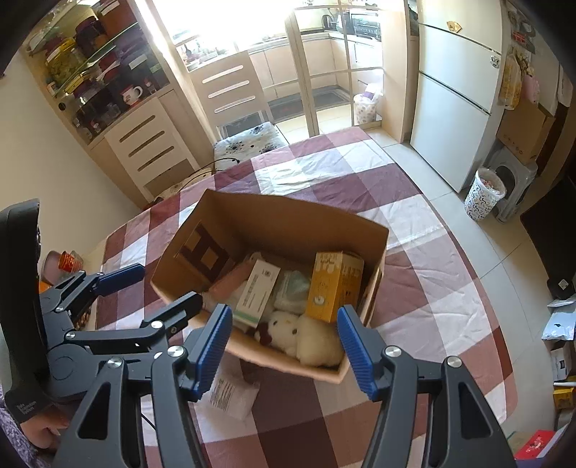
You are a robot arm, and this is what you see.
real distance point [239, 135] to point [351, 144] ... 886 millimeters
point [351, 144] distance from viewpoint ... 485 millimeters
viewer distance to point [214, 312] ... 108 millimeters
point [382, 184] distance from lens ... 408 millimeters
